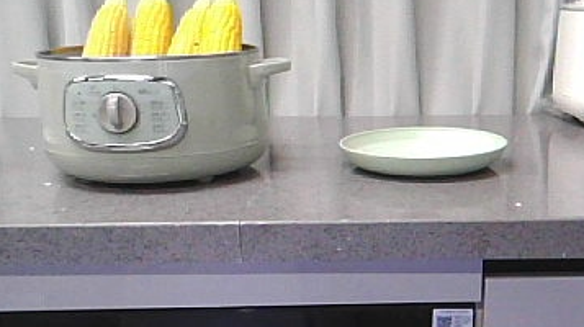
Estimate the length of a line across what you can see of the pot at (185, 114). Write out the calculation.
Real size ≈ 24.2 cm
Opposite edges: (41, 114), (267, 114)
Size in the image = 267 - 41 = 226 px
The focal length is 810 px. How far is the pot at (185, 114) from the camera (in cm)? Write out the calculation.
Depth = focal length × real size / size in the image = 810 × 24.2 / 226 = 86.7 cm
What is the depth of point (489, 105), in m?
1.361
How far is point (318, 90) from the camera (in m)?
1.349
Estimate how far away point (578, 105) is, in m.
1.199
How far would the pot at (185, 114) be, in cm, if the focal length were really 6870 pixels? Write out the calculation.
Depth = focal length × real size / size in the image = 6870 × 24.2 / 226 = 735.6 cm
